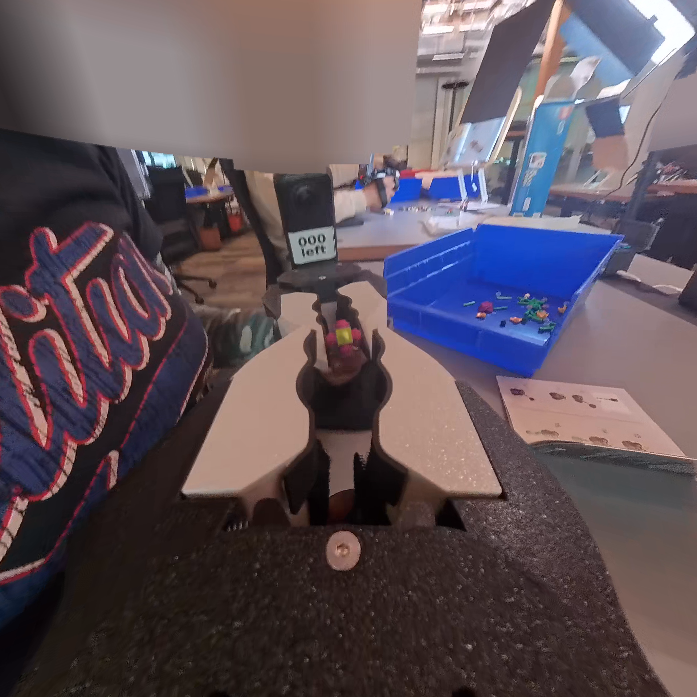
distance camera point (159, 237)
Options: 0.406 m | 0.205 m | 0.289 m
0.289 m
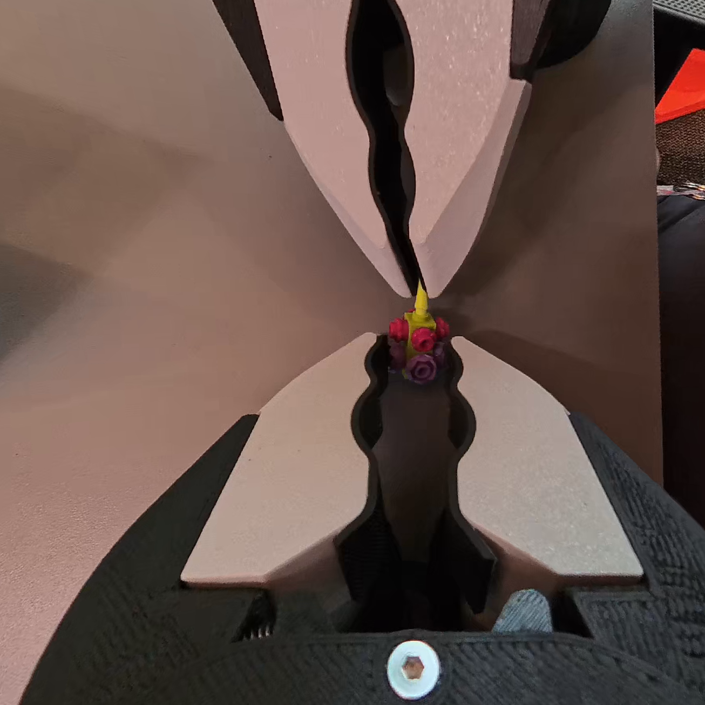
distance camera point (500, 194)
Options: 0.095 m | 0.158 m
0.158 m
